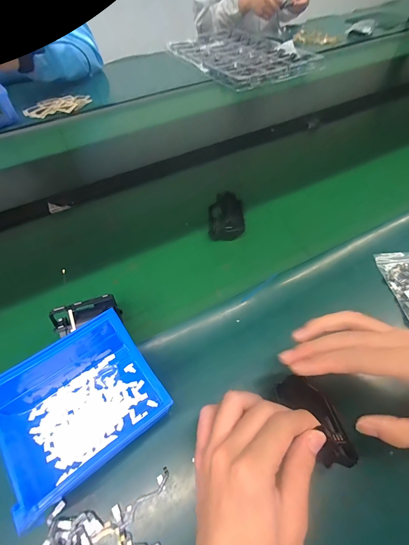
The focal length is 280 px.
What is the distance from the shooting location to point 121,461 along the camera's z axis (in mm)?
279

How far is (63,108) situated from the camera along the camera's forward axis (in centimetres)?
69.0

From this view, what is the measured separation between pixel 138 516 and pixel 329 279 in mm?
323

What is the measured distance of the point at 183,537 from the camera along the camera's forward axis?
0.229m

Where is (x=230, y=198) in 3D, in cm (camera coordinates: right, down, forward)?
(4.0, -11.6, 43.1)

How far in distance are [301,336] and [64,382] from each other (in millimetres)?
245

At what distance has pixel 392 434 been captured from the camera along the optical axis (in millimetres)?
213

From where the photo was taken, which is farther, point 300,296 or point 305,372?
point 300,296

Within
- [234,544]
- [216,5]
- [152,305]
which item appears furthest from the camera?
[216,5]

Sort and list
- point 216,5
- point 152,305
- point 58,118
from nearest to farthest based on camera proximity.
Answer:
1. point 152,305
2. point 58,118
3. point 216,5

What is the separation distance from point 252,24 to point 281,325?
1.343 m

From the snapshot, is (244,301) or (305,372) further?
(244,301)

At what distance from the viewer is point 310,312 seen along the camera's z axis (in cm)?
34.4

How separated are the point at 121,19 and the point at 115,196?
2.636 feet

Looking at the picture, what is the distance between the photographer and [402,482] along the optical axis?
0.286 metres

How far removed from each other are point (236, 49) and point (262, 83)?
282 millimetres

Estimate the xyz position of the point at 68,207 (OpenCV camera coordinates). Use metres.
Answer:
(-0.240, -0.115, 0.490)

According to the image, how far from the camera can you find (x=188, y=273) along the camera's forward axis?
16.00 inches

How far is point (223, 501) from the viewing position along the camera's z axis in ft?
0.583

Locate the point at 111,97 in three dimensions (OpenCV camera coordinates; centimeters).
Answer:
(-29.0, -54.6, 86.2)

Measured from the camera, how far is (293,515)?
18.0 cm

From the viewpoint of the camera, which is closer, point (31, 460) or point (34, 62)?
point (31, 460)

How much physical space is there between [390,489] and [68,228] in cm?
57.7
